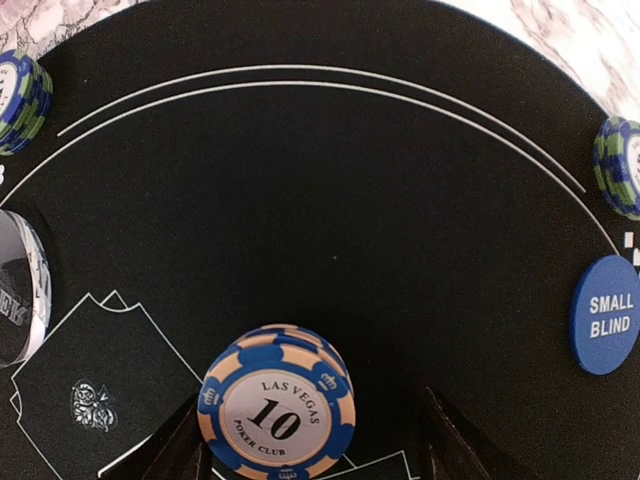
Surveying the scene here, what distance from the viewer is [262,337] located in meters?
0.081

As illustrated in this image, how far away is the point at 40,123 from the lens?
3.90 inches

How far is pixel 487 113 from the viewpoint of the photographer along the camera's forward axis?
106mm

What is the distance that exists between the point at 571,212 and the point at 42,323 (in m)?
0.196

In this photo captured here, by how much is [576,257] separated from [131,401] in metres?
0.166

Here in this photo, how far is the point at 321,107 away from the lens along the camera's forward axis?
0.104 meters

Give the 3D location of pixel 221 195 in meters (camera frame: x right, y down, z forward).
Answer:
(-0.027, -0.013, 0.101)

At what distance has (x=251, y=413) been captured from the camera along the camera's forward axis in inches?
2.94

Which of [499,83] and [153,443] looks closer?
[153,443]

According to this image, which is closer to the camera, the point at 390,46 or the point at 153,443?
the point at 153,443

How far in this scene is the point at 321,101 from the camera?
0.104 metres

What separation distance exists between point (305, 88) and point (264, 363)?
8.3 centimetres

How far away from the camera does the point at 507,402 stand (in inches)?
3.89

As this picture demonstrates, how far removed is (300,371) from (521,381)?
0.083m

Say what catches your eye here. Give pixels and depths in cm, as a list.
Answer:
- Small Blind disc (607, 314): 9.9 cm

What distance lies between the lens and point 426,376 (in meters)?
0.099

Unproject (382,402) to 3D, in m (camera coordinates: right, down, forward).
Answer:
(0.022, 0.051, 0.098)
